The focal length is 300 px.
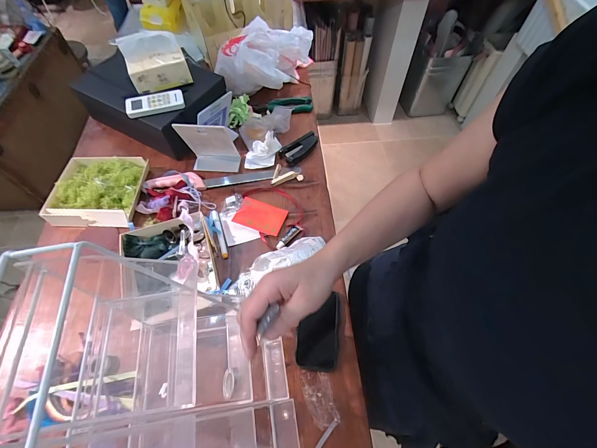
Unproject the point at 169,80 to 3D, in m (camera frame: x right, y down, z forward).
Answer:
(-0.337, -0.375, 0.777)

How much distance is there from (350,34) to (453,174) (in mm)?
1625

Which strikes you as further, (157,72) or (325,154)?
(325,154)

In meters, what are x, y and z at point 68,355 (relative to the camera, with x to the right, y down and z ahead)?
(-0.431, 0.247, 0.556)

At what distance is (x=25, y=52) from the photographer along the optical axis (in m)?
1.646

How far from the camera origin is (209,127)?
25.75 inches

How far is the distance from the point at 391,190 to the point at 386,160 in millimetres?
1620

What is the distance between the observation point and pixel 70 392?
503 millimetres

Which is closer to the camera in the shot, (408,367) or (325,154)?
(408,367)

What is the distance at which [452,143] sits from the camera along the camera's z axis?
37.1 centimetres

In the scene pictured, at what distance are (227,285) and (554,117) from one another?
0.570m

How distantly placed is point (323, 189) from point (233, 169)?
0.272 meters

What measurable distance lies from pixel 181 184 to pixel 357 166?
1.384 m

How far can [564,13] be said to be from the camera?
46.07 inches

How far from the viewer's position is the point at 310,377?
1.773ft

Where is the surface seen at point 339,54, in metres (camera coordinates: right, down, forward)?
(0.232, -0.966, 1.688)

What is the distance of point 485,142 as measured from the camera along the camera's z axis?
0.305 metres

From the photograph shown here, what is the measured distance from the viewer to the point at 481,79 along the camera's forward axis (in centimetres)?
174.6

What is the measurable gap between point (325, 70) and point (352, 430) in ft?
5.752

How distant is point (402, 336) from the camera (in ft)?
1.500

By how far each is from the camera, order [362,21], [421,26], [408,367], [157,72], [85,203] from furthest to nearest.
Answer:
1. [362,21]
2. [421,26]
3. [157,72]
4. [85,203]
5. [408,367]

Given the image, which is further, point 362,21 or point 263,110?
point 362,21

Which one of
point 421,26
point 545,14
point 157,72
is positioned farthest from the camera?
point 421,26
